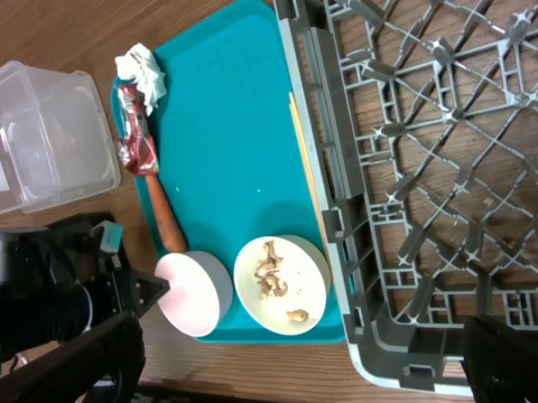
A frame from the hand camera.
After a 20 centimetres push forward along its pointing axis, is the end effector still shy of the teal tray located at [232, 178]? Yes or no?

yes

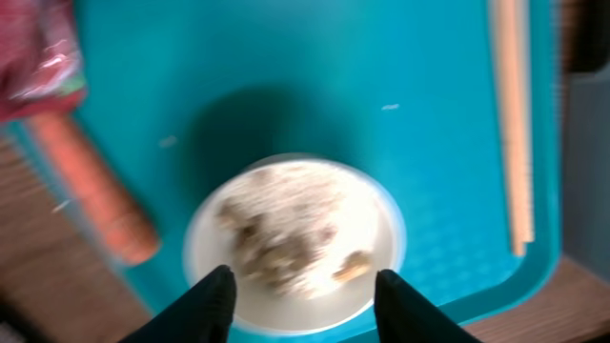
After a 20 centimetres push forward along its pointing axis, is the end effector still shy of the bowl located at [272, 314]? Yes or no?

no

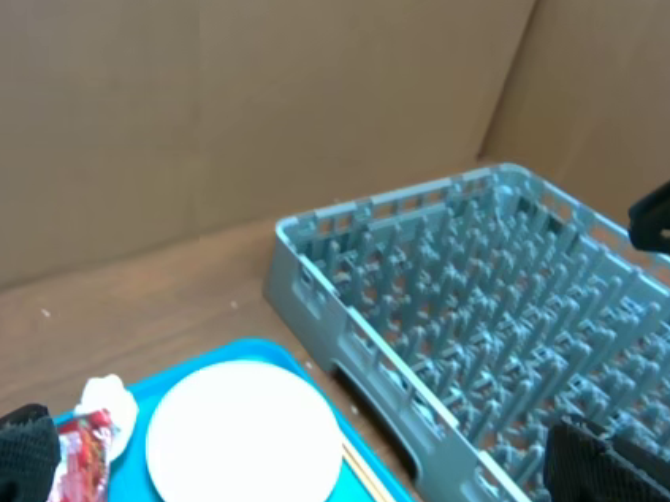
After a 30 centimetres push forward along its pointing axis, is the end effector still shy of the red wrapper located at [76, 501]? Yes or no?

no

